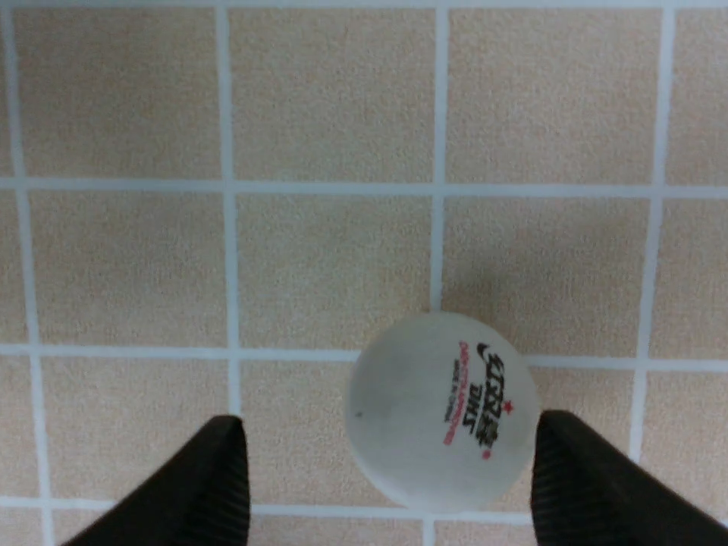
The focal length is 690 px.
> Is the spot at pixel (407, 443) nearer the camera than the spot at pixel (500, 198), or is it the reverse?
That's the spot at pixel (407, 443).
> What's the camera depth reading for the spot at pixel (159, 186)?
The depth is 6.2 inches.
> Kindly provide the distance between the spot at pixel (387, 447) and the spot at pixel (369, 318).
That's roughly 1.5 inches.
